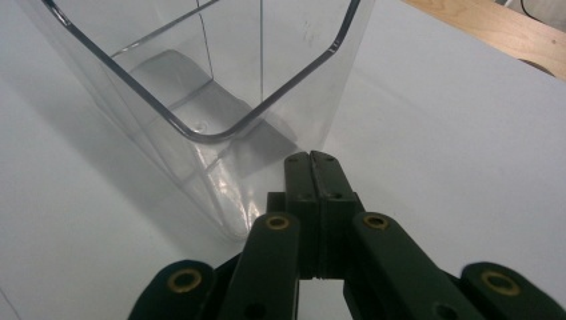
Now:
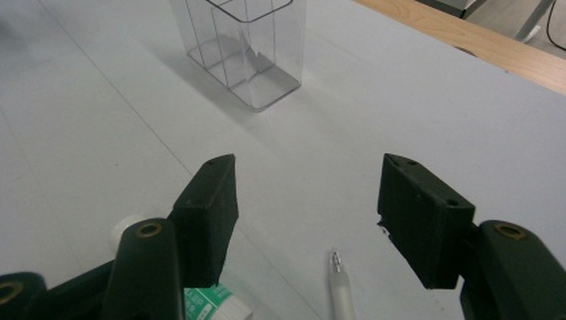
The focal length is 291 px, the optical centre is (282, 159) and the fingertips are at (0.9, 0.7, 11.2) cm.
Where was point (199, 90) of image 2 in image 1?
[120, 185]
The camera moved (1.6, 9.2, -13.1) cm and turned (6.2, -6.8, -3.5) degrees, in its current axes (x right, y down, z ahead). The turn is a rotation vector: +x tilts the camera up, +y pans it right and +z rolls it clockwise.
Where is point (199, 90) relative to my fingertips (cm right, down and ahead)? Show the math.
Same point in image 1: (120, 185)
Lens distortion: small
Corrected for the turn = (120, 185) rotated by (-6.2, 6.8, 3.5) degrees = (159, 206)
Disparity in y = 206 - 90 = 116 px
Pixels from centre = 206 - 159 = 47 px
Depth = (focal length × move down - pixels from centre × move ahead) / disparity = (291 × 9.2 - 47 × (-13.1)) / 116 = (2677.2 - (-615.7)) / 116 = 3292.9 / 116 = 28.4 cm
Right of the camera = (x - centre x) × depth / focal length = (199 - 282) × 28.4 / 291 = -8.1 cm
Down from the camera = (y - centre y) × depth / focal length = (90 - 159) × 28.4 / 291 = -6.7 cm
From the fingertips = (right, down, depth) - fingertips = (-8.1, -6.7, 28.4) - (0.9, 0.7, 11.2) = (-9.0, -7.4, 17.2) cm
Between the fingers? no
